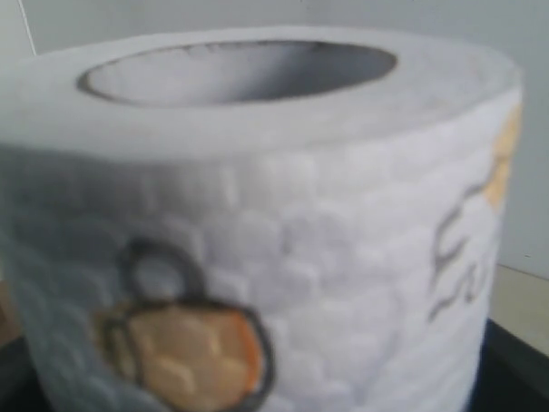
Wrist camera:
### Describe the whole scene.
A white, textured paper roll stands upright and fills most of the view, with its hollow center visible at the top. Its side has printed designs in orange-brown with dark outlines. Behind it is a plain pale grey surface, with a beige area at the right and dark shapes at the lower corners.

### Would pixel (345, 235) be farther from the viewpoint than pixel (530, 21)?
No.

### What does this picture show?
It shows a blurry close-up of a white paper roll with a quilted texture and a printed pattern in orange-brown and black.

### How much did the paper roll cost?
Can't tell from the photo.

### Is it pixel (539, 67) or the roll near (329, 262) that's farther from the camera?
Pixel (539, 67).

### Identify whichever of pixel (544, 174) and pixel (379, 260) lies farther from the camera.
Pixel (544, 174).

